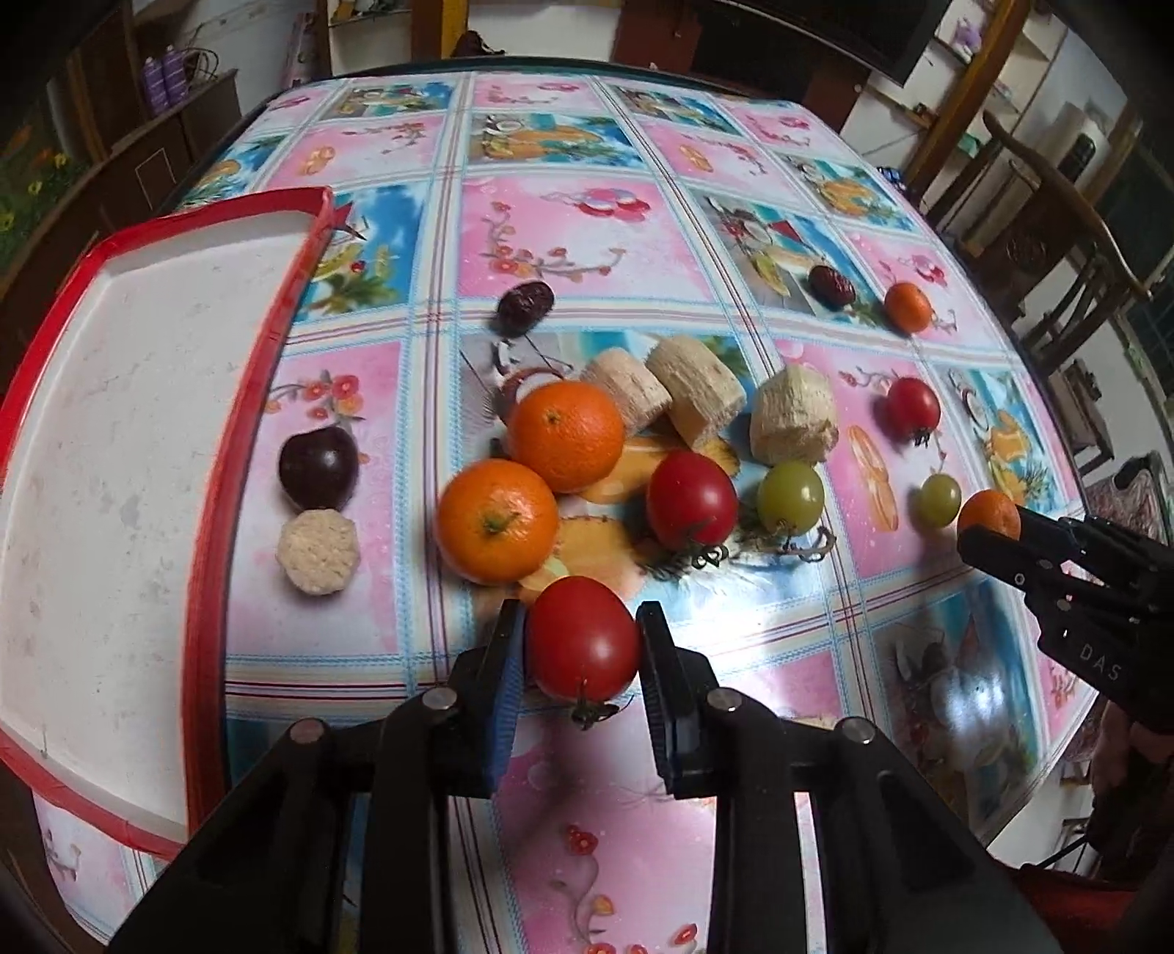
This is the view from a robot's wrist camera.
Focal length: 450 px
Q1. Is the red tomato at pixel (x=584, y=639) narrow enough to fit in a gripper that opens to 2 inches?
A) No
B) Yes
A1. B

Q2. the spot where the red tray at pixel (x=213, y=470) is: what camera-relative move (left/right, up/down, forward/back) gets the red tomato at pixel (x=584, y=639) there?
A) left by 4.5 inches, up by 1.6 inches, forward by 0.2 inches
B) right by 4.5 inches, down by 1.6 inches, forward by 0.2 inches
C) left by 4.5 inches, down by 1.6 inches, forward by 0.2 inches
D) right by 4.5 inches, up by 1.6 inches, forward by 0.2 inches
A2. A

